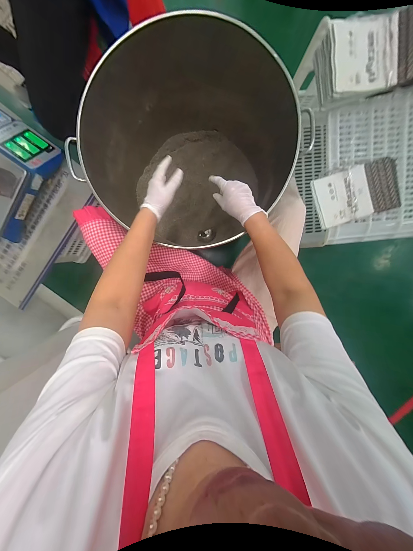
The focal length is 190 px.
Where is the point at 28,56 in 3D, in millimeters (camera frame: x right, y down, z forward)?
(-429, -529, 454)

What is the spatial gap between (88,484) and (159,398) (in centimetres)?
7.9

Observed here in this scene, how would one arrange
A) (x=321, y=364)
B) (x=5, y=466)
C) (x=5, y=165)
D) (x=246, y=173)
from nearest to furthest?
(x=5, y=466) < (x=321, y=364) < (x=5, y=165) < (x=246, y=173)

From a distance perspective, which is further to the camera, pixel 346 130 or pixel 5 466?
pixel 346 130

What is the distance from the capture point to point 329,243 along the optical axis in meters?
0.591

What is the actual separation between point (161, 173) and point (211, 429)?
1.594 feet

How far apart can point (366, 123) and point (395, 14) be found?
205 millimetres

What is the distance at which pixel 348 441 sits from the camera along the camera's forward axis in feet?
0.556

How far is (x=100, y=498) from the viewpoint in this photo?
0.481 feet

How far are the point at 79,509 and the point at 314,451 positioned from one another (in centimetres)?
19.6

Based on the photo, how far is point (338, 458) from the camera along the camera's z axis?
6.40 inches

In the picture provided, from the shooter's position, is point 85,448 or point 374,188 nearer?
point 85,448

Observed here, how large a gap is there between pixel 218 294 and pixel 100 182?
0.432m

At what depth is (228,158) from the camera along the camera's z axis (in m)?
0.842

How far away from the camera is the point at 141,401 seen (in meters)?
0.201

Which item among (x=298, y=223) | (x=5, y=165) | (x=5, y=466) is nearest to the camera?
(x=5, y=466)

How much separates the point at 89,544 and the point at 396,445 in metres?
0.262

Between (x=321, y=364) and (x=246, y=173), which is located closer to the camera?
(x=321, y=364)

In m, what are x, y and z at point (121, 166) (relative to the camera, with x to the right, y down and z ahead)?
(-0.286, -0.364, 0.629)

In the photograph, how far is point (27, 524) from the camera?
0.441 ft

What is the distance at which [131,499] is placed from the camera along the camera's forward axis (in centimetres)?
14.0

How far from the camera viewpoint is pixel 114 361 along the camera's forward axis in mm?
258

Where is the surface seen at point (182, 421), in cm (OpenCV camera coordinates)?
(-2.5, 15.0, 19.3)
